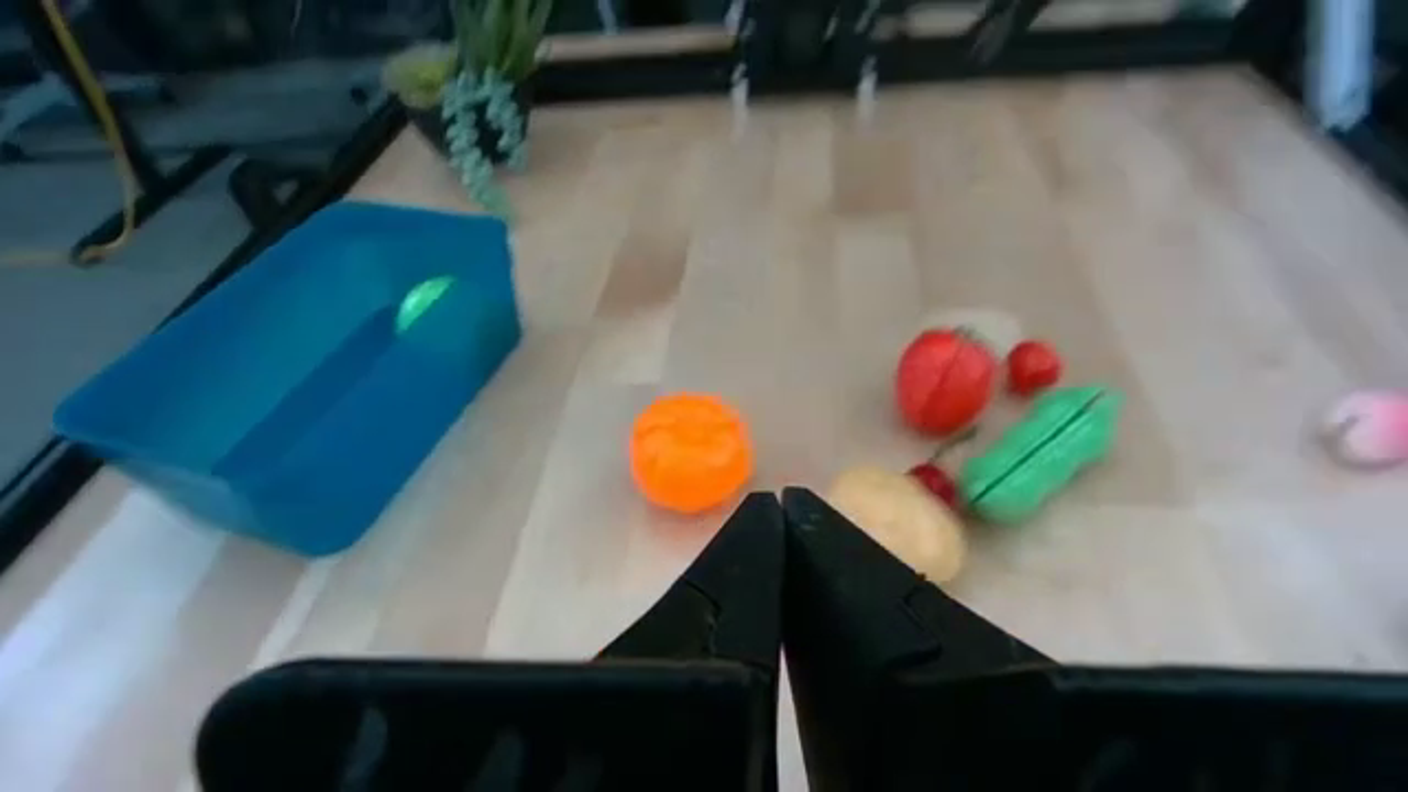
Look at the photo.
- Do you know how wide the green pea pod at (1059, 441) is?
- 2.9 cm
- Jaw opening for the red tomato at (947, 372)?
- 4.1 cm
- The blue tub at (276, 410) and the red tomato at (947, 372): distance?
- 35.1 cm
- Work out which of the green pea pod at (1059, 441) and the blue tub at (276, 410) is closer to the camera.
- the green pea pod
